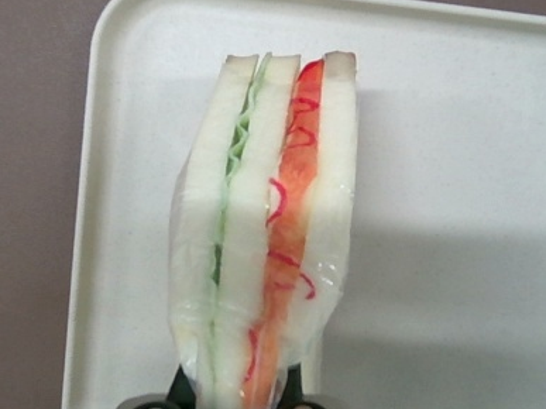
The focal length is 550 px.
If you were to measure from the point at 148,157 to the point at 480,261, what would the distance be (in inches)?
5.91

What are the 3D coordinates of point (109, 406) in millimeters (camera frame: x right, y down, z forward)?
(-74, 92, 251)

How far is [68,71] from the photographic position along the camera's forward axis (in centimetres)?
23.7

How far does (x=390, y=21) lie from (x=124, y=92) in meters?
0.116

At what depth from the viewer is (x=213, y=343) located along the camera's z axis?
0.131 m

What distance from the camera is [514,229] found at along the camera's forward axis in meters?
0.232

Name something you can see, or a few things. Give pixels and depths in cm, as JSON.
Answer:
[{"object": "sandwich", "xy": [265, 260], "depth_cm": 13.6}]

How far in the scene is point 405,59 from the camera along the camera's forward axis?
0.226m

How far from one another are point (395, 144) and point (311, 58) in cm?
5.1

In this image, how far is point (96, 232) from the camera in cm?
24.0

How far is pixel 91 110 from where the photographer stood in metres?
0.226

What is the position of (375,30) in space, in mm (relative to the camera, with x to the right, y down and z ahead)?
(43, -72, 225)

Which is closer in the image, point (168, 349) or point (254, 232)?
point (254, 232)

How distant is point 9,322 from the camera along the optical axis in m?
0.251

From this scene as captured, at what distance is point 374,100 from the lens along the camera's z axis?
0.229 m

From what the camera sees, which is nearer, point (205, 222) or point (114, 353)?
point (205, 222)

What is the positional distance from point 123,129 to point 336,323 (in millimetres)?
125

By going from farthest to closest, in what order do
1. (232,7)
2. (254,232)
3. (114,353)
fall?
(114,353), (232,7), (254,232)
